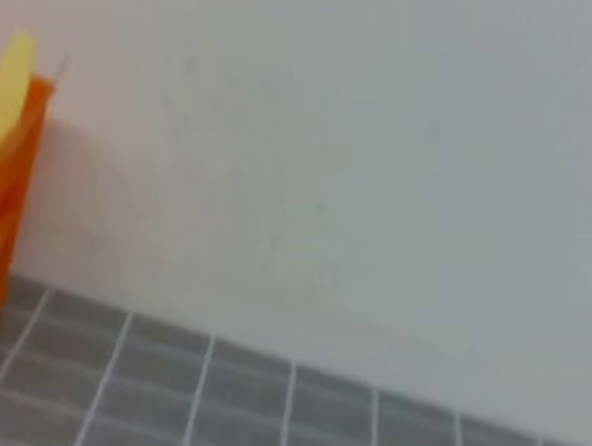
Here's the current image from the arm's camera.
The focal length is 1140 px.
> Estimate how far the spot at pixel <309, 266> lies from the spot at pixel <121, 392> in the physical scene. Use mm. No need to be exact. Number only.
139
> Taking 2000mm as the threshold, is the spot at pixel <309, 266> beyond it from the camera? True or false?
false
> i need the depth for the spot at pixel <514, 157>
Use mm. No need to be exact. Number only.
643
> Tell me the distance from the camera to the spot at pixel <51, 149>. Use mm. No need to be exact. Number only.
655
